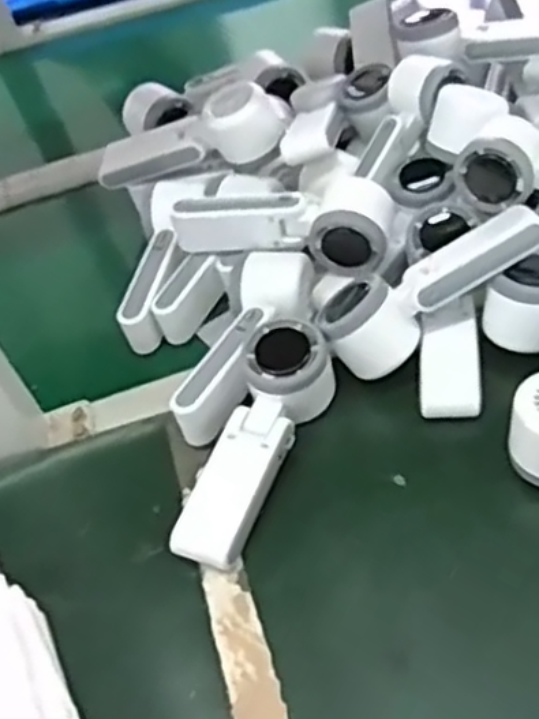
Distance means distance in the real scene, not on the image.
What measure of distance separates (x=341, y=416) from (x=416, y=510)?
0.092 meters

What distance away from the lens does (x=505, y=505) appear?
1.687 feet

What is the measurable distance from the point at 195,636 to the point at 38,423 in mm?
204

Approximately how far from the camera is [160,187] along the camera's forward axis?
724 mm

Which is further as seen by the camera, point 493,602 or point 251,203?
point 251,203

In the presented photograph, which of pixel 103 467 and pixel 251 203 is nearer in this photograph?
pixel 103 467

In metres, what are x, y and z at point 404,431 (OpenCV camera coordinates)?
(0.093, 0.049, 0.565)

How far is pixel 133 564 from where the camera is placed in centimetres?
54.1

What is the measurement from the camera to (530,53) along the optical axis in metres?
0.683

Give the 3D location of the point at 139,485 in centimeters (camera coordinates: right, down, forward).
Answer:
(-8.3, 8.2, 57.2)

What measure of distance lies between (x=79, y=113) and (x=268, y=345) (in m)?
0.899

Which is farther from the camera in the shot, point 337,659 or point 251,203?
point 251,203

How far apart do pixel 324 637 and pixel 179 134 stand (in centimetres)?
44.6

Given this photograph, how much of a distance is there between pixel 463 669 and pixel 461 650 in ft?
0.033

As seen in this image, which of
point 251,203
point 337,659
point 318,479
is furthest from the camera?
point 251,203

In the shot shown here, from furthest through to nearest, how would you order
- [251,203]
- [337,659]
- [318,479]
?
[251,203], [318,479], [337,659]

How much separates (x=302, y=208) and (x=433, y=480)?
9.13 inches

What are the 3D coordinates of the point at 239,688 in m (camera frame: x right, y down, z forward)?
(-0.015, 0.182, 0.476)

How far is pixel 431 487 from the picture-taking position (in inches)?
21.00

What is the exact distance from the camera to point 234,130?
704 mm

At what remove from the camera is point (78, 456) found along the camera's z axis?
1.969ft

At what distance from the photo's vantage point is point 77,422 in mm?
634

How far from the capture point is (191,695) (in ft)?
1.576
